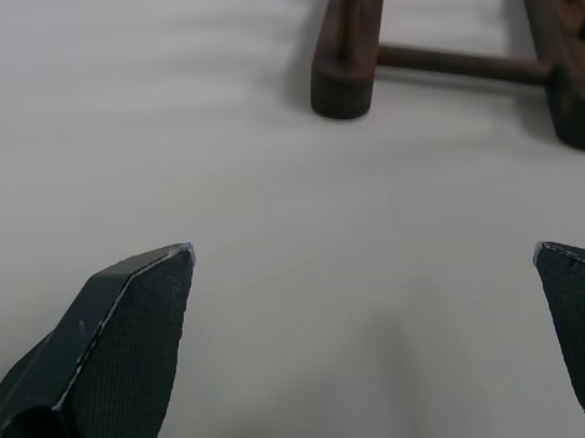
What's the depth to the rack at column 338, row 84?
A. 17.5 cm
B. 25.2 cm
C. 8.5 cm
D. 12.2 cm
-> A
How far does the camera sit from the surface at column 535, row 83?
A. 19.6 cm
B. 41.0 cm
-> A
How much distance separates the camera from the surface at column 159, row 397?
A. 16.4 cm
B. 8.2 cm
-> B
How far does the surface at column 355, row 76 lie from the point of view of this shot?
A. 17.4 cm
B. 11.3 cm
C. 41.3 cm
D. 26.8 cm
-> A
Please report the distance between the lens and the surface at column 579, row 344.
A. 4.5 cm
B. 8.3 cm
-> B
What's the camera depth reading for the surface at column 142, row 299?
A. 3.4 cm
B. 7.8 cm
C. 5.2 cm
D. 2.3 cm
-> B
